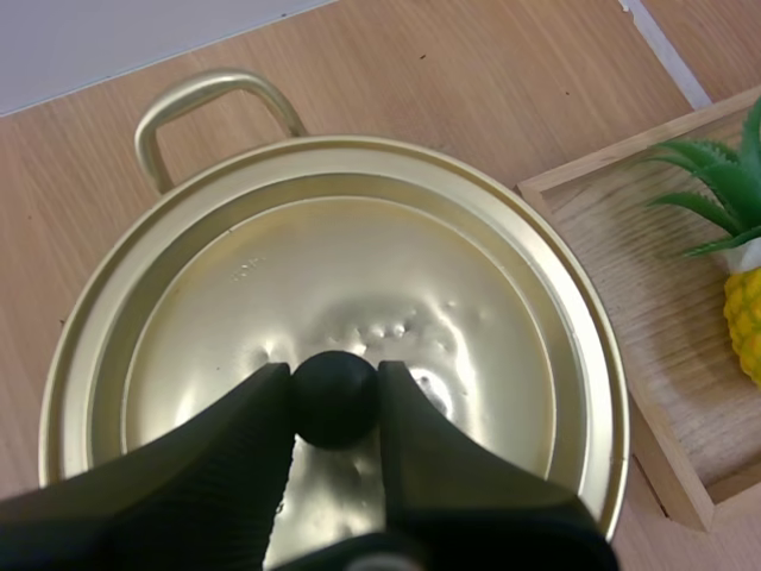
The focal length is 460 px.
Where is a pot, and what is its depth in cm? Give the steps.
Pixel: (369, 246)
Endpoints: (96, 273), (608, 322)
Size in the image = √((608 − 96)² + (322 − 273)²) = 514 px
Real size ≈ 16.2 cm
Distance from the camera = focal length × real size / size in the image = 460 × 16.2 / 514 = 14.5 cm
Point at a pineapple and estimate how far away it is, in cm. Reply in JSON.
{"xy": [730, 173], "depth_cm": 17.8}
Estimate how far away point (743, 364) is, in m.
0.193
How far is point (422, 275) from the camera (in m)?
0.149
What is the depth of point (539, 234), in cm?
15.2
